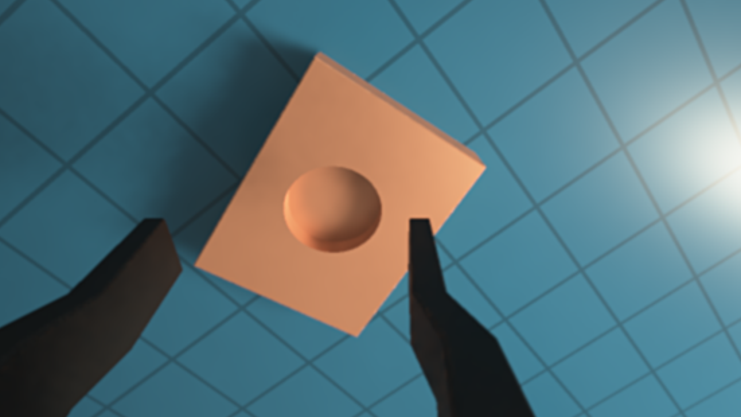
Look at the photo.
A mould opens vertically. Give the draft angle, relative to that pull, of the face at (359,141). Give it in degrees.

90°.

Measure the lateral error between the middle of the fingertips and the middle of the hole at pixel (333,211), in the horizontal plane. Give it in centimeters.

1.1 centimetres.

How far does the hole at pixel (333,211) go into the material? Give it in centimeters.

0.8 centimetres.

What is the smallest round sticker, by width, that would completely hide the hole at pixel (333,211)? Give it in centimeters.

3.6 centimetres.

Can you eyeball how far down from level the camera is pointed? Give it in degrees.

64°.

